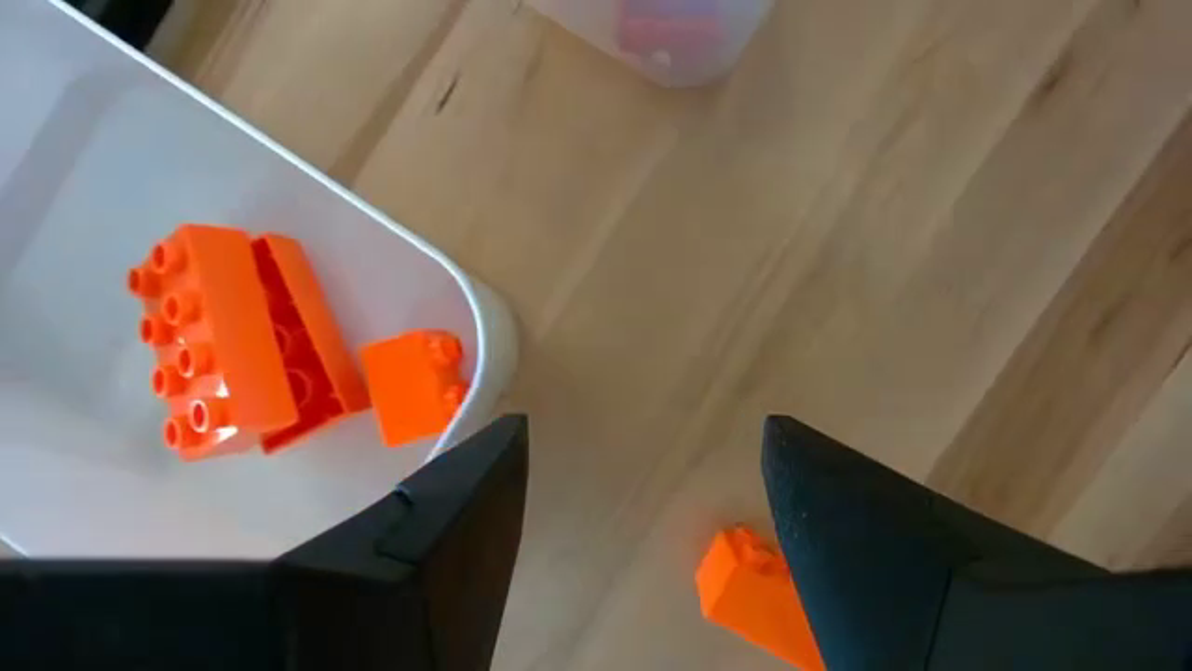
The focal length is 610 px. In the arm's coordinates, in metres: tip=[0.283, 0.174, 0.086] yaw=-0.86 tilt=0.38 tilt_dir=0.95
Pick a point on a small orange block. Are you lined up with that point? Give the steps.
Small orange block: pixel (220, 384)
Going straight down, the gripper lands at: (658, 403)
Offset right in the picture ≈ -0.120 m
Offset up in the picture ≈ 0.009 m
Picture right, in the arm's axes = (cos(yaw), sin(yaw)) = (cos(-0.86), sin(-0.86)) = (0.652, -0.758)
Picture up, in the arm's axes = (-sin(yaw), cos(yaw)) = (0.758, 0.652)
Move = offset right × picture right + offset up × picture up = -0.120 × (0.652, -0.758) + 0.009 × (0.758, 0.652) = (-0.071, 0.097) m
Target = tip + move = (0.283, 0.174) + (-0.071, 0.097) = (0.212, 0.271) m
Distance to move = √((-0.071)² + 0.097²) = 0.120 m
Lined up (within 0.02 m)? 0.120 ≥ 0.02, so no
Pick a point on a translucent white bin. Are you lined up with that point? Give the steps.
Translucent white bin: pixel (131, 161)
Going straight down, the gripper lands at: (658, 403)
Offset right in the picture ≈ -0.190 m
Offset up in the picture ≈ 0.088 m
Picture right, in the arm's axes = (cos(yaw), sin(yaw)) = (cos(-0.86), sin(-0.86)) = (0.652, -0.758)
Picture up, in the arm's axes = (-sin(yaw), cos(yaw)) = (0.758, 0.652)
Move = offset right × picture right + offset up × picture up = -0.190 × (0.652, -0.758) + 0.088 × (0.758, 0.652) = (-0.057, 0.201) m
Target = tip + move = (0.283, 0.174) + (-0.057, 0.201) = (0.226, 0.375) m
Distance to move = √((-0.057)² + 0.201²) = 0.209 m
Lined up (within 0.02 m)? 0.209 ≥ 0.02, so no
